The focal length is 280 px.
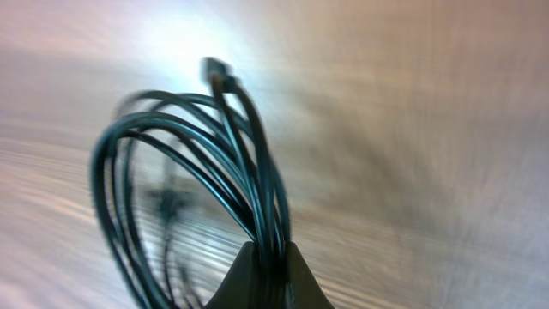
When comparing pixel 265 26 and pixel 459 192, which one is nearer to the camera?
pixel 459 192

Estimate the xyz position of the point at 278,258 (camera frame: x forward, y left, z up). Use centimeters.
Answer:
(9.2, -0.2, -3.5)

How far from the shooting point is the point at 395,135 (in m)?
0.181

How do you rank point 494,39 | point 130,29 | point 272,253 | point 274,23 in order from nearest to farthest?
point 272,253
point 494,39
point 274,23
point 130,29

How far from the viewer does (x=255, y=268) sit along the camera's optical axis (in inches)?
3.40

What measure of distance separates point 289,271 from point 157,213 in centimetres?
20.3

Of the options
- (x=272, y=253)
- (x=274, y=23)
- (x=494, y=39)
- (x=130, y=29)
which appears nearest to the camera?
(x=272, y=253)

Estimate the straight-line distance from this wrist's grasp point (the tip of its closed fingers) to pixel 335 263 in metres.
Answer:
0.116

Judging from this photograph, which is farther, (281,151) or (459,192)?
(281,151)

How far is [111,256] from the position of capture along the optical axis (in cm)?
26.3

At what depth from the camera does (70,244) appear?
282mm

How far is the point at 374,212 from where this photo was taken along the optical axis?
0.608 ft

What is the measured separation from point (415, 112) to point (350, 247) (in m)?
0.100

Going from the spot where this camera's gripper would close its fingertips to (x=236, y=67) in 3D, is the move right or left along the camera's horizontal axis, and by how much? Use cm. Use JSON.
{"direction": "left", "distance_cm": 2.8}

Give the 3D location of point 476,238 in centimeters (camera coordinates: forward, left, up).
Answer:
(16.6, -12.3, -5.1)

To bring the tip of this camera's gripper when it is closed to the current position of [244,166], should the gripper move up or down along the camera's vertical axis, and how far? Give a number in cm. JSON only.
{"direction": "up", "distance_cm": 3.0}

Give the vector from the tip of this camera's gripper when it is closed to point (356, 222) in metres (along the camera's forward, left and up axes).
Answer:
(0.094, -0.058, -0.012)

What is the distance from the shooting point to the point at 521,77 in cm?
15.9

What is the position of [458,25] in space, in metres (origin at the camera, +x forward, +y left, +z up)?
(0.170, -0.115, 0.079)

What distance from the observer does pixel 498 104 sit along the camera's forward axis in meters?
0.163

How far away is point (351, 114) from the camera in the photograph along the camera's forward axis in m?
0.191

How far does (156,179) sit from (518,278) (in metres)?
0.264

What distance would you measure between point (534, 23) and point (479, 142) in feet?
0.236

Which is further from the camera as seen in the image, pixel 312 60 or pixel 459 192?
pixel 312 60

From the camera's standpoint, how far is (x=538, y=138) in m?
0.156

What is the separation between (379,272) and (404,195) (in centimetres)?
5.4

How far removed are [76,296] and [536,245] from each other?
0.380 metres
